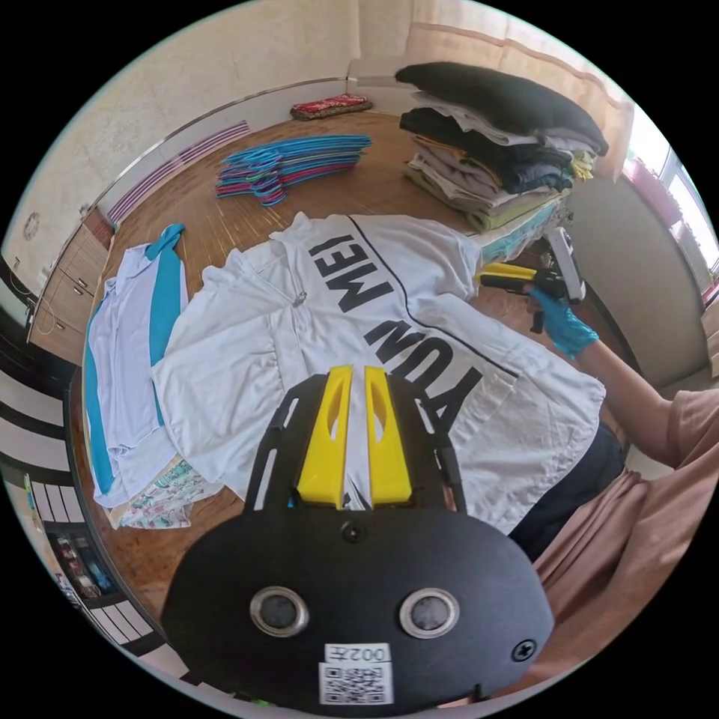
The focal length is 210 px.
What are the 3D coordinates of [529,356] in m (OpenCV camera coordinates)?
(0.217, -0.012, 0.224)

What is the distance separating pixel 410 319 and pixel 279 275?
23.1 cm

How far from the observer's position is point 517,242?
467 millimetres

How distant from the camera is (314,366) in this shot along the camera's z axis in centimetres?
27.0

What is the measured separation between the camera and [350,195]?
0.42 meters

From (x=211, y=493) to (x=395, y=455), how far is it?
687 millimetres

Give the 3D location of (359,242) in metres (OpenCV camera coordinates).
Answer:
(-0.006, -0.217, 0.339)

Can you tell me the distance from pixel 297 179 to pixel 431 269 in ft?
1.61

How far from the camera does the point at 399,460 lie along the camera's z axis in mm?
69

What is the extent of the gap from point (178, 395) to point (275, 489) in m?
0.32

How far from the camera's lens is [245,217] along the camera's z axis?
1.349 feet

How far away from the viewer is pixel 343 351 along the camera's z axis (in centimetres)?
27.5

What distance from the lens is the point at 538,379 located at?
0.20 metres

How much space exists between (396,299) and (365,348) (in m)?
0.09

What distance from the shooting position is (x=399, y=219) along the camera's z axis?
341mm

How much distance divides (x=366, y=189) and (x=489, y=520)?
0.68 meters

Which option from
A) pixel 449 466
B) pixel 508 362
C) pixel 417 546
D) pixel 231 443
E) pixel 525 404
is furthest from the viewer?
pixel 231 443

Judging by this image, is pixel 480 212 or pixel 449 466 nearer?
pixel 449 466

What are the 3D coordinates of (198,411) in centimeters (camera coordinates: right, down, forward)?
(-24.5, 6.9, 25.3)

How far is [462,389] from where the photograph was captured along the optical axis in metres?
0.23

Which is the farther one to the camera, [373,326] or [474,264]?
[474,264]

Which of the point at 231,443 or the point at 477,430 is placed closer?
the point at 477,430

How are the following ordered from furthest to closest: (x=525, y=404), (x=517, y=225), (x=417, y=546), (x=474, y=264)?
(x=517, y=225)
(x=474, y=264)
(x=525, y=404)
(x=417, y=546)
